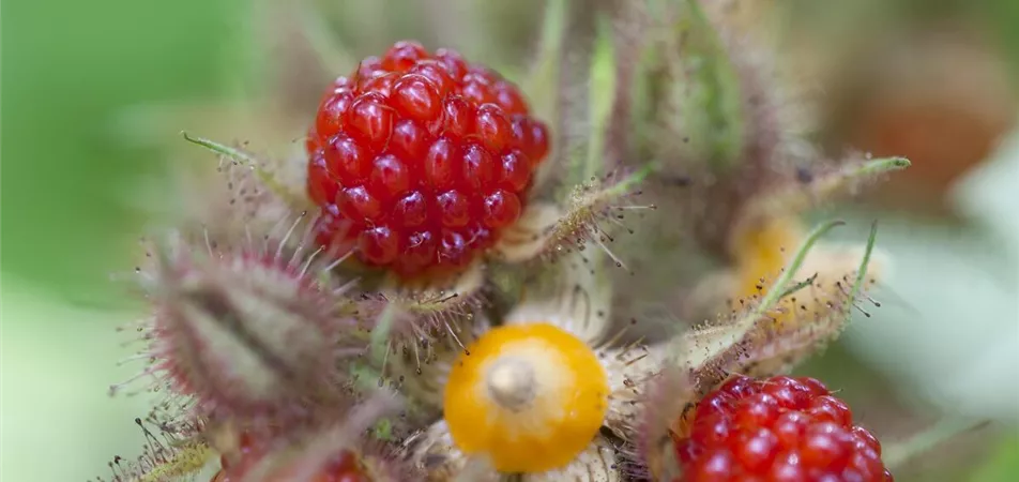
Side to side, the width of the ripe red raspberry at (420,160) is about 12 mm.
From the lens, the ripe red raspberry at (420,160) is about 73 mm away.
